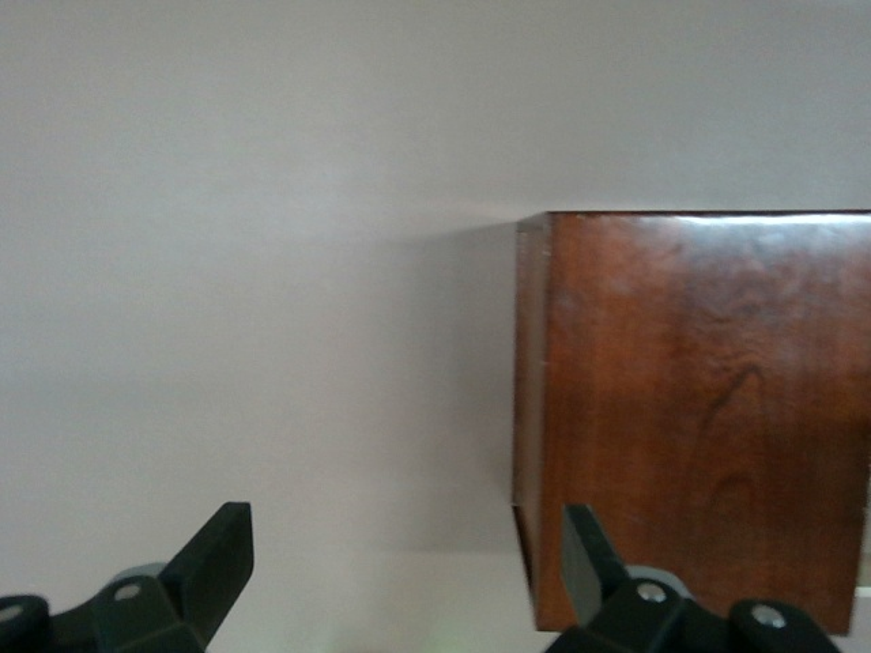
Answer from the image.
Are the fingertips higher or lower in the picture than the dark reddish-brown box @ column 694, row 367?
lower
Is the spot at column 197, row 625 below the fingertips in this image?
yes
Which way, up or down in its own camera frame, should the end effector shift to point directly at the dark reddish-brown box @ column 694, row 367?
up
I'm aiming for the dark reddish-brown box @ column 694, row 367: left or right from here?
right
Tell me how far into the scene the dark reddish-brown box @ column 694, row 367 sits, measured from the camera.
39.6 cm
